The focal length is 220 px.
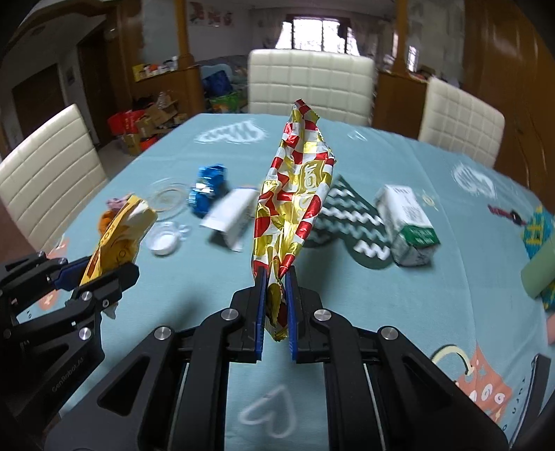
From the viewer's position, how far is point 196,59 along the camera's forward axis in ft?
8.723

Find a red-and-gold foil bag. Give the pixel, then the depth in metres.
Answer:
(295,194), 0.159 metres

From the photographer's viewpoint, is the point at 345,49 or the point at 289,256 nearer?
the point at 289,256

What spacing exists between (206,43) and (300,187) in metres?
4.299

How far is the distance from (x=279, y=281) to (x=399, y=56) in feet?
6.766

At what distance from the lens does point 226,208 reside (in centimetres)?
24.3

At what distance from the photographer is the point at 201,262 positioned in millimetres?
224

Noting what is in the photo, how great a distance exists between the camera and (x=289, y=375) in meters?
0.145

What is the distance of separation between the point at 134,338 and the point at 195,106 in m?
2.377

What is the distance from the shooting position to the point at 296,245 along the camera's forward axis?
12.4 centimetres

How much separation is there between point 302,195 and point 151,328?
0.612 ft

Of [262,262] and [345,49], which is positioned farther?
[345,49]

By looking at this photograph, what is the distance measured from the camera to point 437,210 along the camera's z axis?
0.919ft

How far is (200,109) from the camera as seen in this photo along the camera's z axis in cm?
200.9

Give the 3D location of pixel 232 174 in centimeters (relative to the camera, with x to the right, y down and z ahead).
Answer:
(-7.3, -8.3, 33.9)

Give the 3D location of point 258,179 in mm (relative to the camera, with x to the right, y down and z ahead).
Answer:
(-29, -71, 327)

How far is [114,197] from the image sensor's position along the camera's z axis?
0.310m

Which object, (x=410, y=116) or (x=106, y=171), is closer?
(x=410, y=116)
